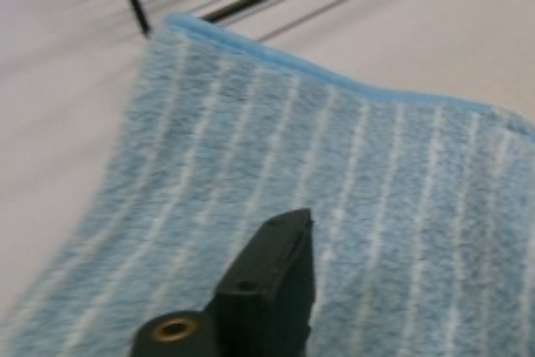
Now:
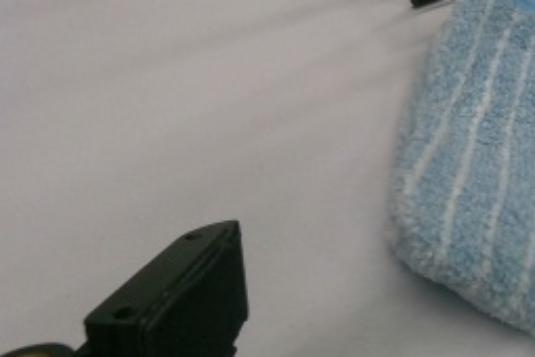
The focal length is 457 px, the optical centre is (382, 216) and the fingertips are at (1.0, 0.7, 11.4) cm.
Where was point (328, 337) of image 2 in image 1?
out of view
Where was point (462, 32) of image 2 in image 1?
[146, 96]
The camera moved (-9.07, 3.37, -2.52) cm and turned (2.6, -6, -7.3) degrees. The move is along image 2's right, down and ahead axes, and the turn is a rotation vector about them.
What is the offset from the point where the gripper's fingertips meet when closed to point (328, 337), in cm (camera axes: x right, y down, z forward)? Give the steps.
Match in image 1: out of view, so can't triangulate
Estimated depth: about 14.7 cm
Right of the camera = (x - centre x) * depth / focal length = (328 - 382) * 14.7 / 457 = -1.7 cm
Down from the camera = (y - centre y) * depth / focal length = (337 - 216) * 14.7 / 457 = 3.9 cm
From the fingertips = (right, down, depth) - fingertips = (-1.7, 3.9, 14.7) - (1.0, 0.7, 11.4) = (-2.7, 3.2, 3.3) cm
Between the fingers? no
